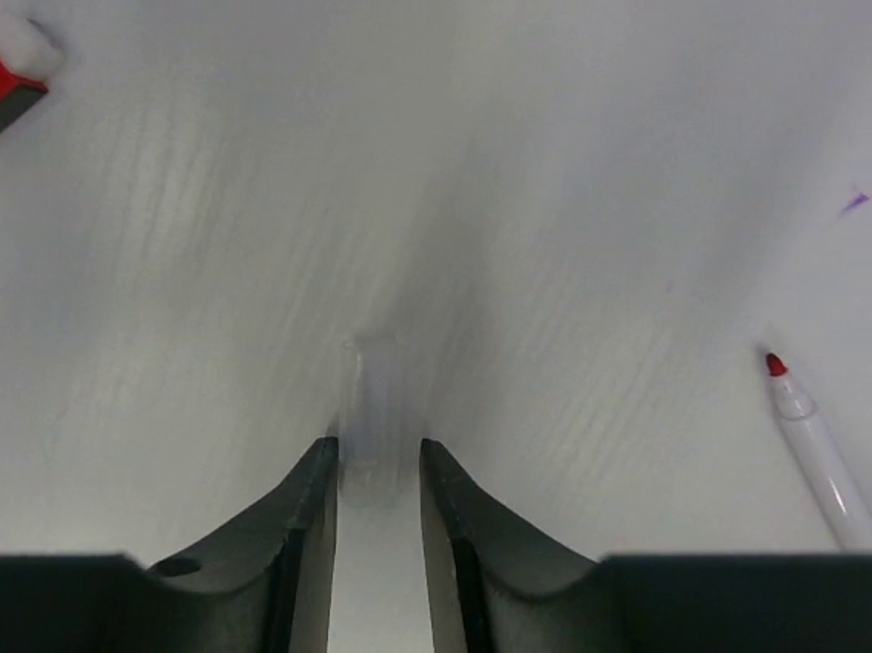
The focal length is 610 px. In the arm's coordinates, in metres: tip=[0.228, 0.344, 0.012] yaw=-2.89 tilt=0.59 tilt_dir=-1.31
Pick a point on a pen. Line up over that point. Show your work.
Pen: pixel (835, 492)
Going straight down, the gripper lands at: (378, 452)
Error right in the picture ≈ 0.117 m
Error up in the picture ≈ -0.011 m
Picture right, in the arm's axes = (cos(yaw), sin(yaw)) = (cos(-2.89), sin(-2.89)) = (-0.969, -0.249)
Picture up, in the arm's axes = (-sin(yaw), cos(yaw)) = (0.249, -0.969)
Move = error right × picture right + error up × picture up = 0.117 × (-0.969, -0.249) + (-0.011) × (0.249, -0.969) = (-0.116, -0.018) m
Goal = tip + move = (0.228, 0.344) + (-0.116, -0.018) = (0.112, 0.326) m
Distance to move = √((-0.116)² + (-0.018)²) = 0.117 m
Lined up before the move (within 0.02 m)? 0.117 ≥ 0.02, so no
